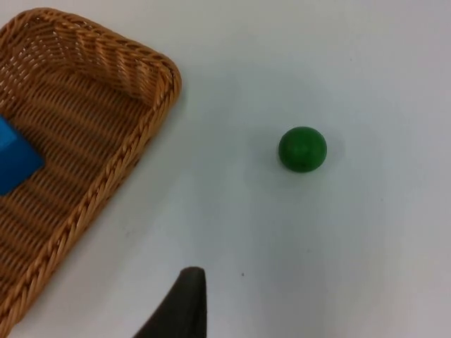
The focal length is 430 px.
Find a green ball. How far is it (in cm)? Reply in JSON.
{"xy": [303, 147], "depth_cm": 38.4}
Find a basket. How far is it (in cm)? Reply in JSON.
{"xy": [87, 93], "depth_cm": 44.0}
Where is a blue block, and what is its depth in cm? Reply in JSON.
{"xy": [19, 160], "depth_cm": 37.9}
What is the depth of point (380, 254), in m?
0.381
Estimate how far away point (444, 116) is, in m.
0.432
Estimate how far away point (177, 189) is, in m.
0.407
